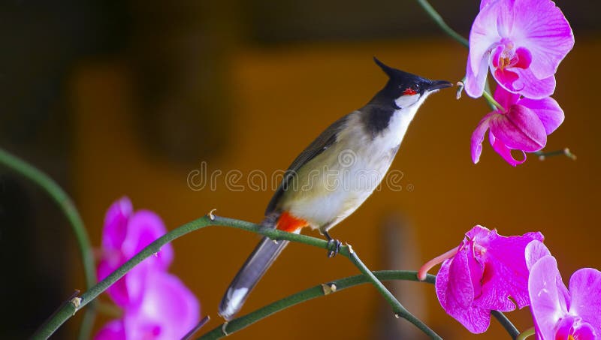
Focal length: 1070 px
Find out if the bird perched on stem is farther than 100 cm from the camera
Answer in JSON.
=> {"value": false}
I'd like the distance from the camera to the pink orchid flower at (482, 276). (in centimeters) A rough figure will do. Answer in JSON.
=> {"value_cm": 55}
Find the depth of pixel (376, 124). (in centimeters) A rough figure will do. Answer in JSON.
=> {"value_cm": 72}
What is the distance between the pink orchid flower at (482, 276) and the bird perched on stem at (334, 175), measured point to point? (in centimeters) A rough figure will do. Answer in JSON.
=> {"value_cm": 19}
Pixel (288, 208) is less than 31 cm from camera, true? Answer in JSON.
=> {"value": false}
Q: distance between pixel (515, 72) and pixel (376, 124)? (in centimeters) A rough figure will do. Answer in JSON.
=> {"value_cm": 18}
distance camera pixel (530, 13)
(in centimeters) A rough figure will do. Answer in JSON.
=> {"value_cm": 55}
